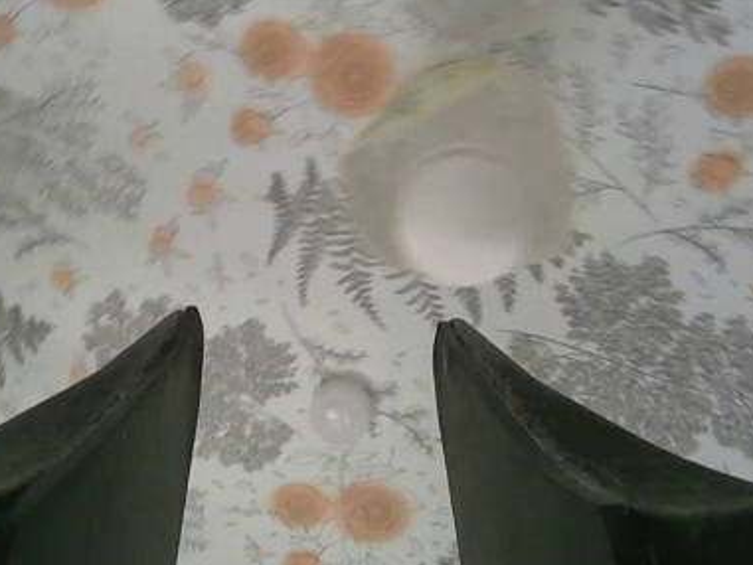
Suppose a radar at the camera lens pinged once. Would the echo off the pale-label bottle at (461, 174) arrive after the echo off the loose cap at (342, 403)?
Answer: no
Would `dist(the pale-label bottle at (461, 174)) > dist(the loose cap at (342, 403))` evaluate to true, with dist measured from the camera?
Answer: no
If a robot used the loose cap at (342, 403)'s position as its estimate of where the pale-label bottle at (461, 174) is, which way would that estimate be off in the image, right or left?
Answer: left
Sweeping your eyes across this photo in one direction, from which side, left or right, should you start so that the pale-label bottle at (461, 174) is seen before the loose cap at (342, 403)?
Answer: right
